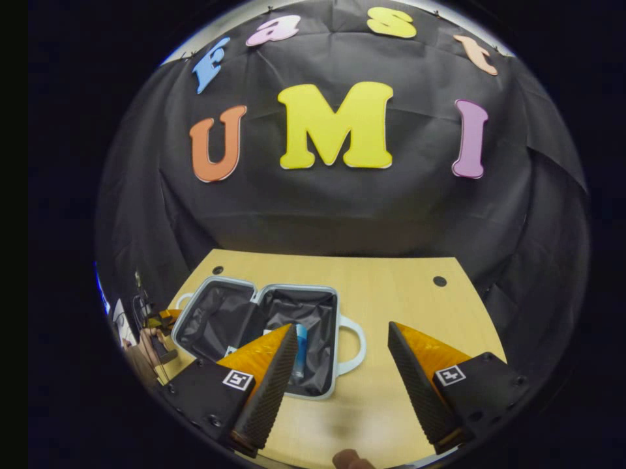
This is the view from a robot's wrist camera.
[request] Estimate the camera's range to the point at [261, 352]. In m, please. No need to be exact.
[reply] 0.10 m
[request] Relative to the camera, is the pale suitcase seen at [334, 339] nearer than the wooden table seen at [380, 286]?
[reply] Yes
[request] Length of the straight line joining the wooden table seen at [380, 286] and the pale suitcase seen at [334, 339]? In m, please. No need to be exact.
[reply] 0.30 m
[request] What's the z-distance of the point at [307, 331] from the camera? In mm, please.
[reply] 486 mm
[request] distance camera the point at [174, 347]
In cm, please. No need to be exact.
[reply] 42 cm
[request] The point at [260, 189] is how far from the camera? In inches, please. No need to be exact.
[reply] 29 in
